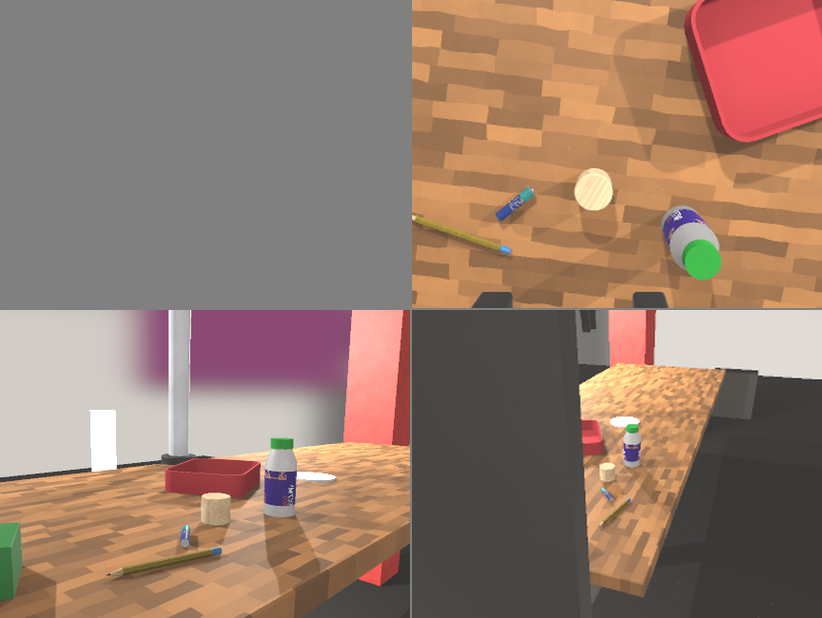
What is the distance between the camera and the cylinder @ 594,189?
A) 0.426 metres B) 1.876 metres C) 0.894 metres D) 3.935 metres

A

From this vantage point, how far off is the tray @ 801,41?
A) 0.914 metres B) 0.444 metres C) 0.215 metres

B

Kindly provide the distance between the battery @ 515,203 and the bottle @ 691,243.
A) 0.181 metres B) 0.098 metres

A

Work out how far the battery @ 515,203 is from the camera's viewpoint.
A) 0.887 metres B) 0.449 metres C) 1.755 metres D) 0.227 metres

B

At what distance from the camera does the pencil @ 460,234 appear?
A) 0.043 metres B) 0.455 metres C) 0.207 metres D) 0.095 metres

B

